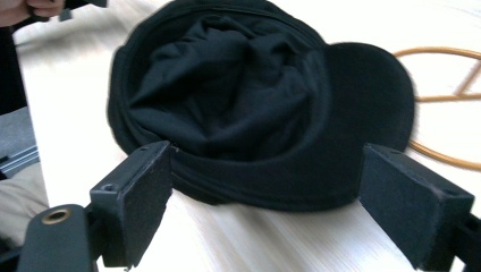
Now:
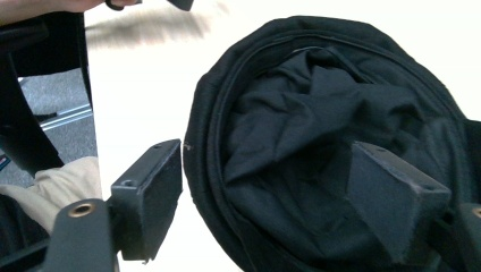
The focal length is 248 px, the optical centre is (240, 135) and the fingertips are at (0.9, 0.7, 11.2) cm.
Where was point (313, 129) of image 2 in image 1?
[195, 58]
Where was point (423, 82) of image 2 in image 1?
[299, 30]
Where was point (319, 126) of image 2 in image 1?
[200, 56]
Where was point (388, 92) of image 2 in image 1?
[269, 38]
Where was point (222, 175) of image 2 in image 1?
[127, 103]
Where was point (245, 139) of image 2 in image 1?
[146, 78]
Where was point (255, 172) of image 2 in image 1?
[152, 95]
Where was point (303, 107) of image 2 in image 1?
[188, 46]
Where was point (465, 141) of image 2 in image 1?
[325, 60]
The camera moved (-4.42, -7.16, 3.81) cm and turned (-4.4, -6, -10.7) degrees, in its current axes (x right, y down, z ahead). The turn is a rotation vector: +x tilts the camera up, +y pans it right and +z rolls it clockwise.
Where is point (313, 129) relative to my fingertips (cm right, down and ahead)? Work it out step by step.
In image 1: (195, 58)
Lens distortion: small
Without the rotation = (195, 58) rotated by (4.4, 6, 10.7) degrees = (237, 33)
Parallax in y = 33 − 129 = -96 px
Pixels from centre = 33 − 135 = -102 px
Depth = (focal length × move down − pixels from centre × move ahead) ÷ parallax = (248 × (-7.16) − (-102) × 3.81) ÷ (-96) = (-1775.68 − (-388.62)) ÷ (-96) = -1387.06 ÷ (-96) = 14.4 cm
Right of the camera = (x − centre x) × depth ÷ focal length = (313 − 240) × 14.4 ÷ 248 = 4.2 cm
Down from the camera = (y − centre y) × depth ÷ focal length = (129 − 135) × 14.4 ÷ 248 = -0.3 cm
From the fingertips = (right, down, depth) − fingertips = (4.2, -0.3, 14.4) − (0.9, 0.7, 11.2) = (3.3, -1.0, 3.2) cm
Would closing now pinch that exact spot? no
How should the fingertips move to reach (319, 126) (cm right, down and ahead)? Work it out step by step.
In image 1: (200, 56)
Lens distortion: small
Without the rotation = (200, 56) rotated by (4.4, 6, 10.7) degrees = (243, 31)
Parallax in y = 31 − 126 = -95 px
Pixels from centre = 31 − 135 = -104 px
Depth = (focal length × move down − pixels from centre × move ahead) ÷ parallax = (248 × (-7.16) − (-104) × 3.81) ÷ (-95) = (-1775.68 − (-396.24)) ÷ (-95) = -1379.44 ÷ (-95) = 14.5 cm
Right of the camera = (x − centre x) × depth ÷ focal length = (319 − 240) × 14.5 ÷ 248 = 4.6 cm
Down from the camera = (y − centre y) × depth ÷ focal length = (126 − 135) × 14.5 ÷ 248 = -0.5 cm
From the fingertips = (right, down, depth) − fingertips = (4.6, -0.5, 14.5) − (0.9, 0.7, 11.2) = (3.7, -1.2, 3.3) cm
Would closing now pinch that exact spot? no
